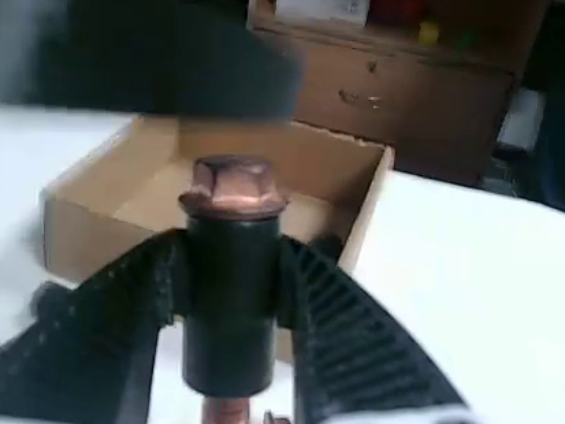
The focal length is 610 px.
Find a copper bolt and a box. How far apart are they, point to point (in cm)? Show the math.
Copper bolt: at (234, 188), depth ≈ 12.3 cm
Box: at (115, 199), depth ≈ 37.5 cm
Difference in the image plane ≈ 8.3 cm
Depth difference = 37.5 − 12.3 = 25.2 cm
Distance = √(difference in the image plane² + depth difference²) = √(8.3² + 25.2²) = 26.5 cm
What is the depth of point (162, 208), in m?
0.392
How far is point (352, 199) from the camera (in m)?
0.415
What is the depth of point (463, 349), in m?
0.317
